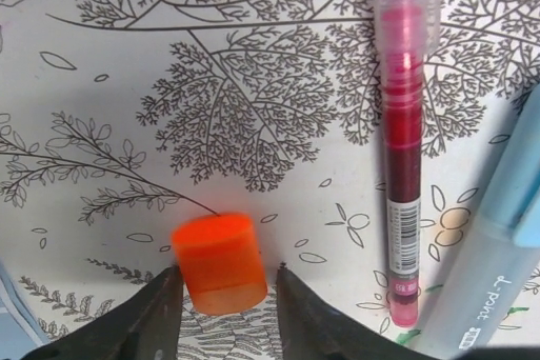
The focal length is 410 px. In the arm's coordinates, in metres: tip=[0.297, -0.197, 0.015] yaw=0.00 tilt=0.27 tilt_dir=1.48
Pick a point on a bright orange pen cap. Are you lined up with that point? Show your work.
Bright orange pen cap: at (215, 246)
Going straight down, the gripper lands at: (227, 276)
Gap right in the image ≈ -0.004 m
Gap up in the image ≈ 0.021 m
Image right, in the arm's axes = (cos(yaw), sin(yaw)) = (cos(0.00), sin(0.00)) = (1.000, 0.000)
Image up, in the arm's axes = (-sin(yaw), cos(yaw)) = (0.000, 1.000)
Move = gap right × image right + gap up × image up = -0.004 × (1.000, 0.000) + 0.021 × (0.000, 1.000) = (-0.004, 0.021) m
Goal = tip + move = (0.297, -0.197) + (-0.004, 0.021) = (0.293, -0.176) m
Length of the move = √((-0.004)² + 0.021²) = 0.021 m
Lined up (within 0.02 m)? 0.021 ≥ 0.02, so no
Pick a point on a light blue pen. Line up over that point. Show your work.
Light blue pen: at (528, 204)
Going straight down, the gripper lands at: (227, 276)
Gap right in the image ≈ 0.082 m
Gap up in the image ≈ 0.042 m
Image right, in the arm's axes = (cos(yaw), sin(yaw)) = (cos(0.00), sin(0.00)) = (1.000, 0.000)
Image up, in the arm's axes = (-sin(yaw), cos(yaw)) = (0.000, 1.000)
Move = gap right × image right + gap up × image up = 0.082 × (1.000, 0.000) + 0.042 × (0.000, 1.000) = (0.082, 0.042) m
Goal = tip + move = (0.297, -0.197) + (0.082, 0.042) = (0.379, -0.155) m
Length of the move = √(0.082² + 0.042²) = 0.092 m
Lined up before the move (within 0.02 m)? 0.092 ≥ 0.02, so no
